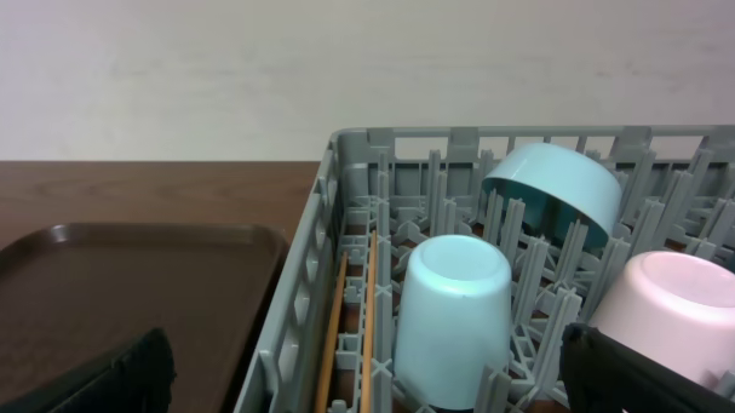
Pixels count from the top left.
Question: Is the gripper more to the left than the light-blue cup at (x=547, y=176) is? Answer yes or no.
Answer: yes

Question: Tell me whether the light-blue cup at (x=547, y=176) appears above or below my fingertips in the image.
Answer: above

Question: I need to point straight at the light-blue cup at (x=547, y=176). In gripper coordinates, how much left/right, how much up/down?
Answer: right 14.8 cm / down 2.8 cm

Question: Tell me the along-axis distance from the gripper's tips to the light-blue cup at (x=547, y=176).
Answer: about 22.1 cm

